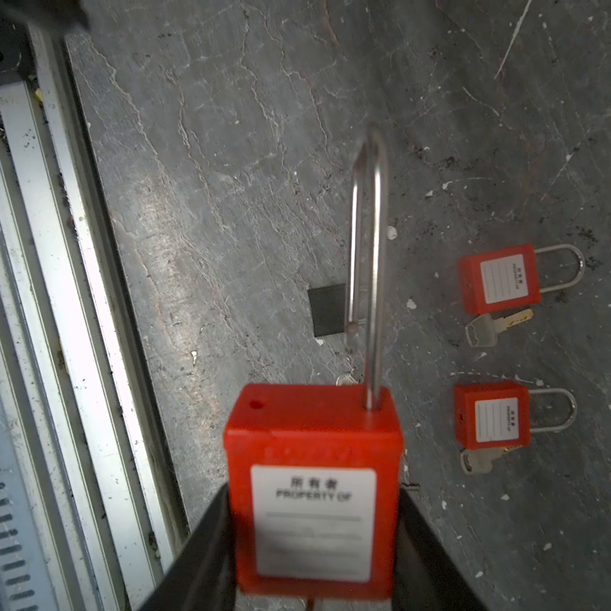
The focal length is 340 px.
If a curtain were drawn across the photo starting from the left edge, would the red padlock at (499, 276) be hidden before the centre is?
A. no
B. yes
A
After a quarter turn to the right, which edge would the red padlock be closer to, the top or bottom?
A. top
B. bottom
B
